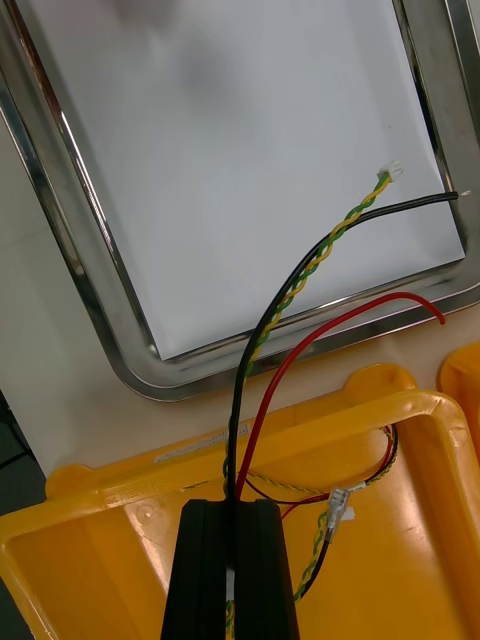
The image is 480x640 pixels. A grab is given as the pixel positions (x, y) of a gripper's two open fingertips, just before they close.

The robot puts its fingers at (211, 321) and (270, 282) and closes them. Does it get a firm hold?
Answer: No

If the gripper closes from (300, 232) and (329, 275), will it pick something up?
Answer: Yes

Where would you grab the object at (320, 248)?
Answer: [[308, 223], [339, 268]]

